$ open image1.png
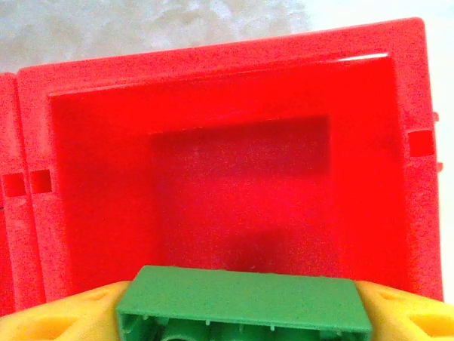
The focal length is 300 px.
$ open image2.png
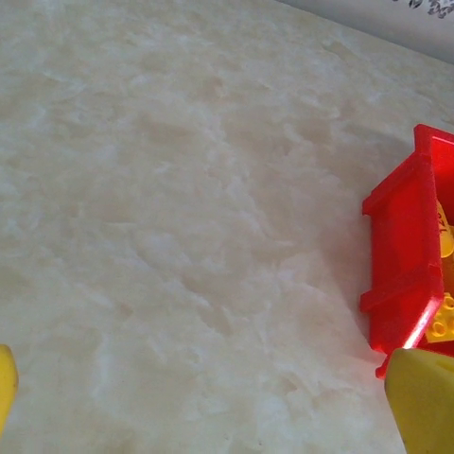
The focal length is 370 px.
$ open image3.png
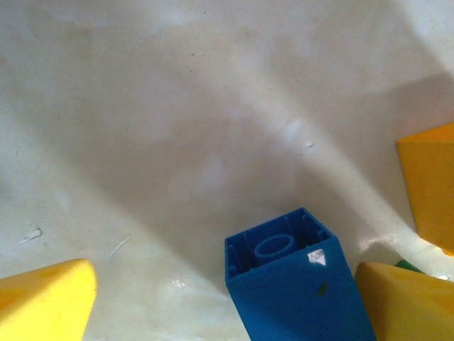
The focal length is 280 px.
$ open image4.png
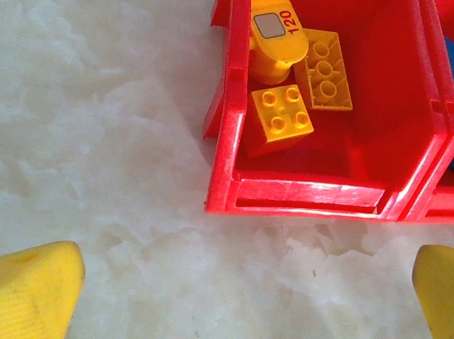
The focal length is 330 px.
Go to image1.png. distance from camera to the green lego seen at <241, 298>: 72 millimeters
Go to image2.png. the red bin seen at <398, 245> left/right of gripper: Right
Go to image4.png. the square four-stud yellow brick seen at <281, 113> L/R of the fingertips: Right
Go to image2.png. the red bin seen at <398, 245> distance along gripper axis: 166 millimeters
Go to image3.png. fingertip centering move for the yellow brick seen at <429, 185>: 66 millimeters right, then 29 millimeters up
